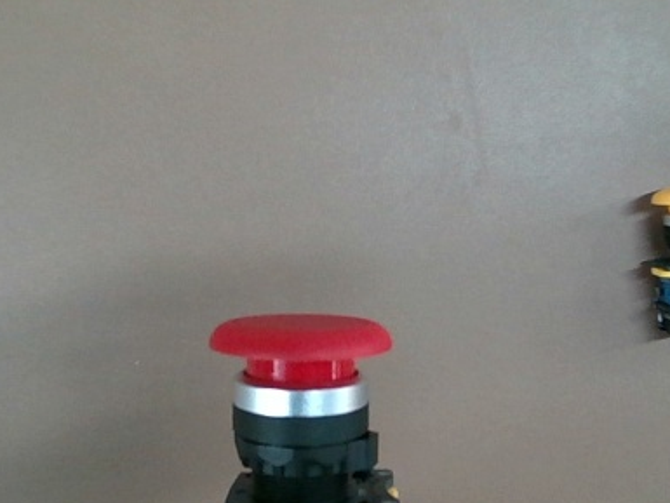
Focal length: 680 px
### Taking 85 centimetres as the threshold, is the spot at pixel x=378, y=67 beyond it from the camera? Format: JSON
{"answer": false}

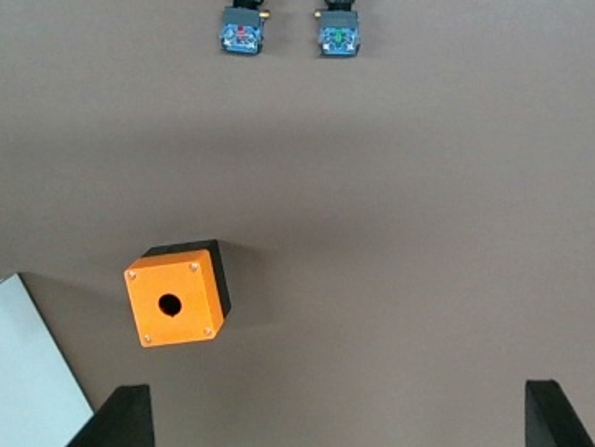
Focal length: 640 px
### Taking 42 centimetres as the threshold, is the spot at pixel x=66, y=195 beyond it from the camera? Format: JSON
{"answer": true}

